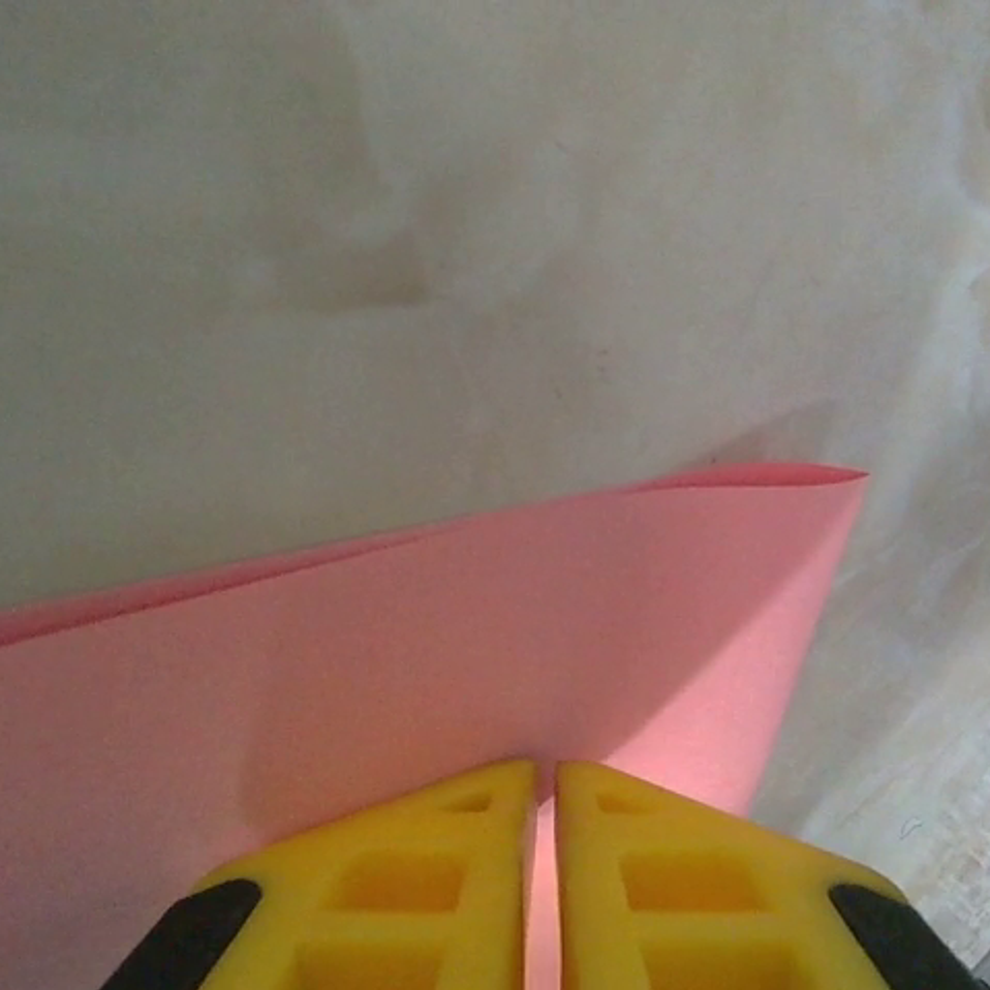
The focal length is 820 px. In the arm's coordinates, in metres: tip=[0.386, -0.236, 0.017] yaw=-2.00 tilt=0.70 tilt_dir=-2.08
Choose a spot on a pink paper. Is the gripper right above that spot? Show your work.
Pink paper: at (102, 745)
Spot straight below the gripper: (534, 791)
Gap right in the image ≈ -0.039 m
Gap up in the image ≈ 0.033 m
Image right, in the arm's axes = (cos(yaw), sin(yaw)) = (cos(-2.00), sin(-2.00)) = (-0.416, -0.909)
Image up, in the arm's axes = (-sin(yaw), cos(yaw)) = (0.909, -0.416)
Move = gap right × image right + gap up × image up = -0.039 × (-0.416, -0.909) + 0.033 × (0.909, -0.416) = (0.046, 0.022) m
Goal = tip + move = (0.386, -0.236) + (0.046, 0.022) = (0.432, -0.214) m
Distance to move = √(0.046² + 0.022²) = 0.051 m
Lined up (within 0.02 m)? 0.051 ≥ 0.02, so no
